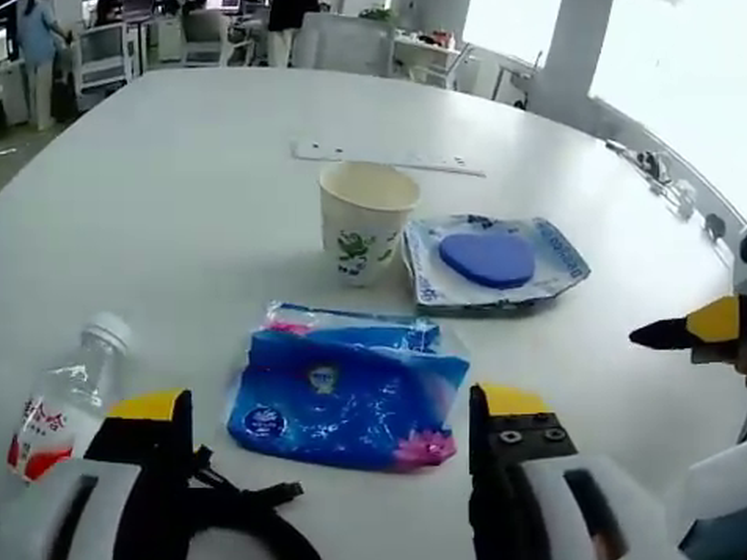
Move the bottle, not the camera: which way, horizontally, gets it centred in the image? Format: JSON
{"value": "right"}

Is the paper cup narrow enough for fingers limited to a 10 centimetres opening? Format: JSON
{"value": true}

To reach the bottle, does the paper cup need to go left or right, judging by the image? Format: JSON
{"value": "left"}

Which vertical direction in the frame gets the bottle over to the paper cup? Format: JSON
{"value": "up"}

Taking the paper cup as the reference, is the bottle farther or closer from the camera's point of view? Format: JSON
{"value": "closer"}

